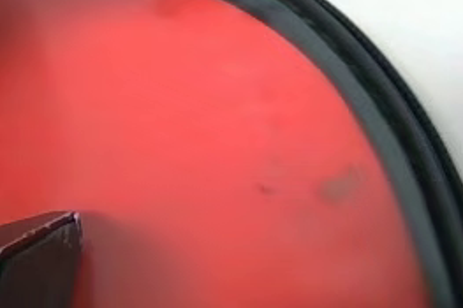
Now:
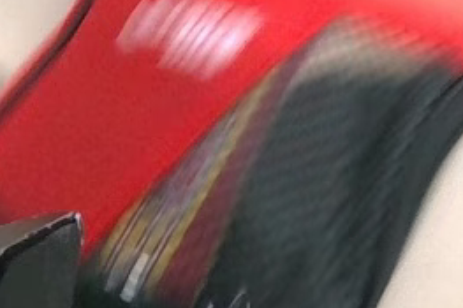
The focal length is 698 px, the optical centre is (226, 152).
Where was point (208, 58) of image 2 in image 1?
out of view
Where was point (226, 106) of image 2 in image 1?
out of view
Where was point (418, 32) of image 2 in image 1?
out of view
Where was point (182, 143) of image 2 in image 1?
out of view
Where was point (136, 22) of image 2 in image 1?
out of view
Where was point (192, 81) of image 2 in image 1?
out of view
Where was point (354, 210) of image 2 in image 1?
out of view
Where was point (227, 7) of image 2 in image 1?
out of view
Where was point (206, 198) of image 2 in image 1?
out of view
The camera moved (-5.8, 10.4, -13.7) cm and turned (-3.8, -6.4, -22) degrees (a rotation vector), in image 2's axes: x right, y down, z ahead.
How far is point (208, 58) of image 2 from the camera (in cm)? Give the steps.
Match in image 1: out of view, so can't triangulate
Estimated depth ≈ 21.5 cm
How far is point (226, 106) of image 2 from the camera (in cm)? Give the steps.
Match in image 1: out of view, so can't triangulate
Estimated depth ≈ 20.7 cm
